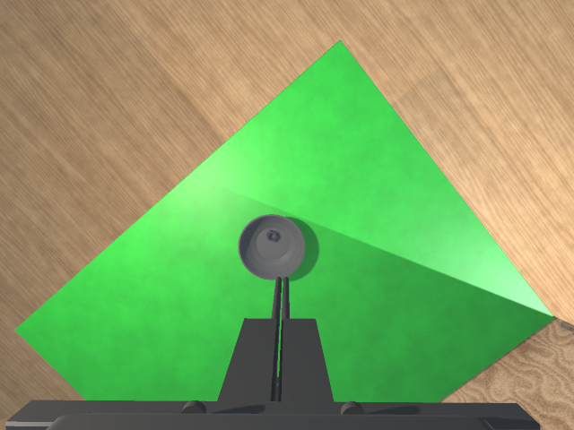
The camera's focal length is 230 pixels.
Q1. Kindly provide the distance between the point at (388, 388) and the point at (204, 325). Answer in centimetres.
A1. 41.4 cm

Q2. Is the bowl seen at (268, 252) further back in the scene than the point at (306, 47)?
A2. no

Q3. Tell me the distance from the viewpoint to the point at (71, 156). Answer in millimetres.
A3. 1117 mm

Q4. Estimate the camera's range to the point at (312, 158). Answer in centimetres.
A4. 43.9 cm

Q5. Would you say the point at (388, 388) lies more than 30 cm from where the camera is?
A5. yes

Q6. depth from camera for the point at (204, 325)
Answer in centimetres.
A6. 47.6 cm

